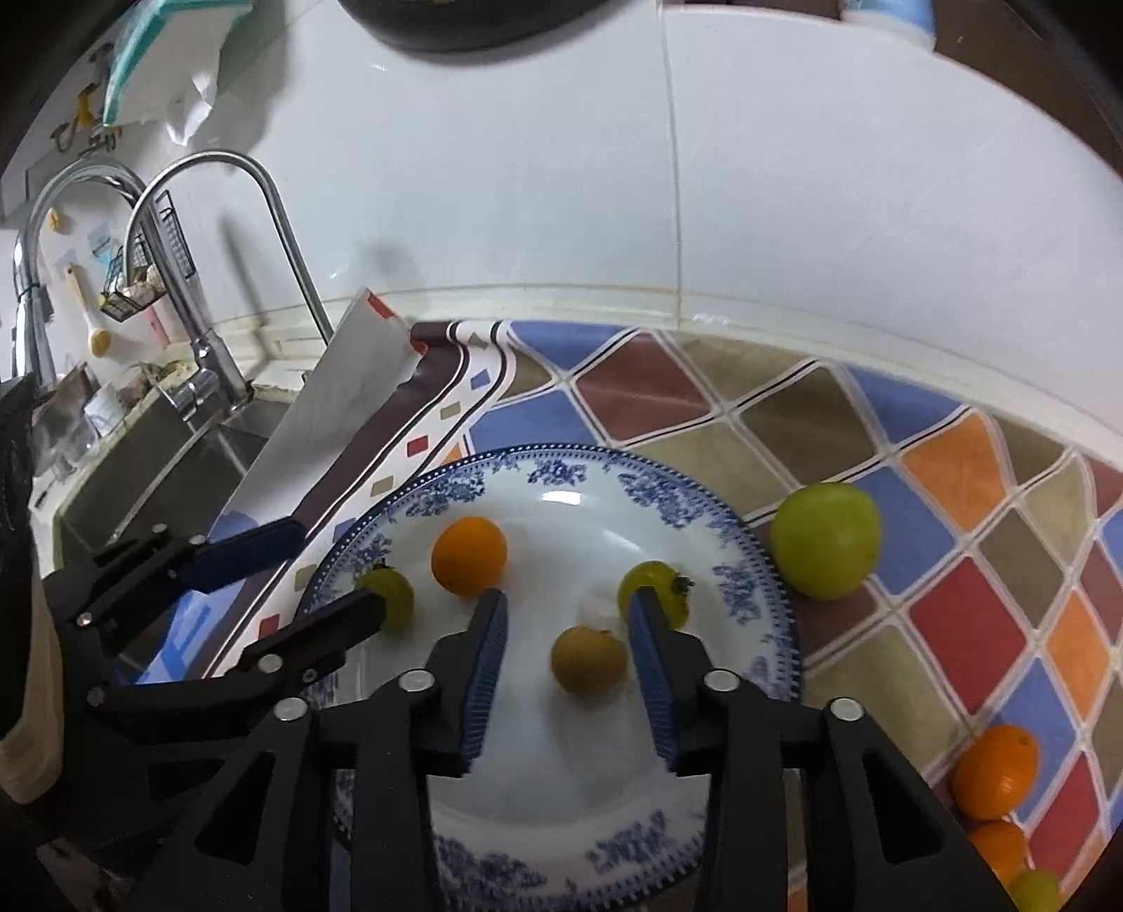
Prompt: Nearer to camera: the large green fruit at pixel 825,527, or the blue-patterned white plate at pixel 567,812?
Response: Looking at the large green fruit at pixel 825,527 and the blue-patterned white plate at pixel 567,812, the camera sits closer to the blue-patterned white plate.

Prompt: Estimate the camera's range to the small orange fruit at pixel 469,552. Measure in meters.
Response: The range from the camera to the small orange fruit at pixel 469,552 is 0.172 meters.

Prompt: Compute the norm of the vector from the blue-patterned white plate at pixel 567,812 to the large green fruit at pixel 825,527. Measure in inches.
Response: The 3D distance between the blue-patterned white plate at pixel 567,812 and the large green fruit at pixel 825,527 comes to 5.5 inches.

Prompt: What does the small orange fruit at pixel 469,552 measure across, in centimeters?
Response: The small orange fruit at pixel 469,552 is approximately 3.0 centimeters in width.

